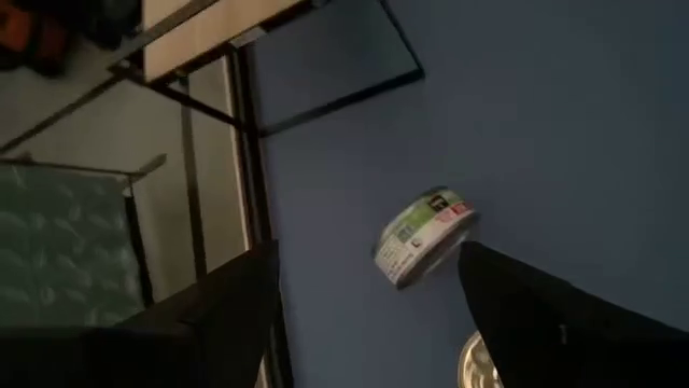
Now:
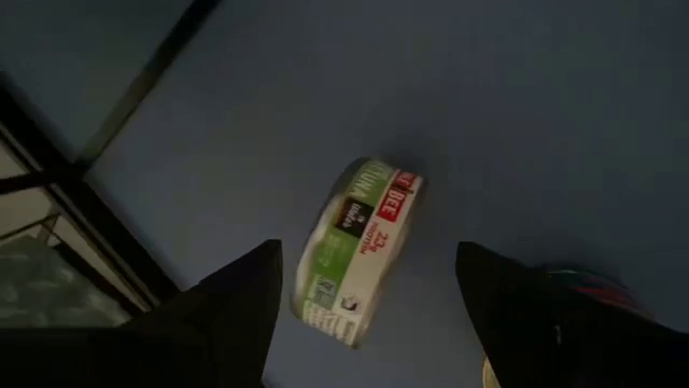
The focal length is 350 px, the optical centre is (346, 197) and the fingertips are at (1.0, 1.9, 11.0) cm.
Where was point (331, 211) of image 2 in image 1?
[426, 197]
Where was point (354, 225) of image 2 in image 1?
[437, 207]
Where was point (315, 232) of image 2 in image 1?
[416, 202]
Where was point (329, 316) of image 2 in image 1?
[400, 247]
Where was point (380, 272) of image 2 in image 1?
[441, 233]
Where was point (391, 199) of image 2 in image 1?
[460, 206]
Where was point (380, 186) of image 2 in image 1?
[455, 199]
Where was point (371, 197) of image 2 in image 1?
[450, 201]
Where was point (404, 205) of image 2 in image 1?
[465, 212]
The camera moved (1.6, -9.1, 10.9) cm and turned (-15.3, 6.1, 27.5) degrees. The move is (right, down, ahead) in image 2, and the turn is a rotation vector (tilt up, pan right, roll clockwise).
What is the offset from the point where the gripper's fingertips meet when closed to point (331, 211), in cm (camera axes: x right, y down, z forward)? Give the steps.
In image 1: (426, 197)
Lens distortion: small
With the camera's turn undone = (426, 197) rotated by (15.3, -6.1, -27.5) degrees = (360, 76)
Disparity in y = 76 - 211 = -135 px
Pixels from centre = 76 - 197 = -121 px
Depth = (focal length * move down - pixels from centre * move ahead) / disparity = (350 * (-9.1) - (-121) * 10.9) / (-135) = (-3185 - (-1318.9)) / (-135) = -1866.1 / (-135) = 13.8 cm
Right of the camera = (x - centre x) * depth / focal length = (331 - 346) * 13.8 / 350 = -0.6 cm
Down from the camera = (y - centre y) * depth / focal length = (211 - 197) * 13.8 / 350 = 0.6 cm
Offset = (right, down, depth) - fingertips = (-0.6, 0.6, 13.8) - (1.0, 1.9, 11.0) = (-1.6, -1.3, 2.8) cm
If I closed now, would that point be between the fingertips? no
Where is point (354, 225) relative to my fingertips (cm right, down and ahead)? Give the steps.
In image 1: (437, 207)
Lens distortion: small
With the camera's turn undone = (437, 207) rotated by (15.3, -6.1, -27.5) degrees = (374, 80)
Disparity in y = 80 - 225 = -145 px
Pixels from centre = 80 - 197 = -117 px
Depth = (focal length * move down - pixels from centre * move ahead) / disparity = (350 * (-9.1) - (-117) * 10.9) / (-145) = (-3185 - (-1275.3)) / (-145) = -1909.7 / (-145) = 13.2 cm
Right of the camera = (x - centre x) * depth / focal length = (354 - 346) * 13.2 / 350 = 0.3 cm
Down from the camera = (y - centre y) * depth / focal length = (225 - 197) * 13.2 / 350 = 1.1 cm
Offset = (right, down, depth) - fingertips = (0.3, 1.1, 13.2) - (1.0, 1.9, 11.0) = (-0.7, -0.8, 2.2) cm
If I closed now, would that point be between the fingertips? no
